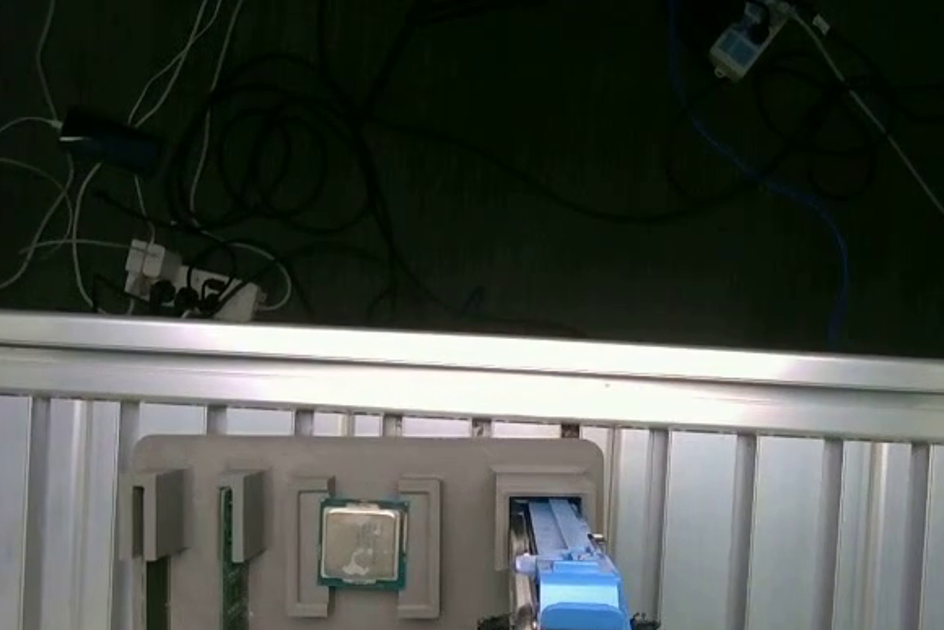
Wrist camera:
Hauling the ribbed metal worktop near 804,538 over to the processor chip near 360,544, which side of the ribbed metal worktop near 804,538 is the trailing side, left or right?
right
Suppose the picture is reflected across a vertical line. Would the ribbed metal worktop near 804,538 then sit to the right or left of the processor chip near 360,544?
left
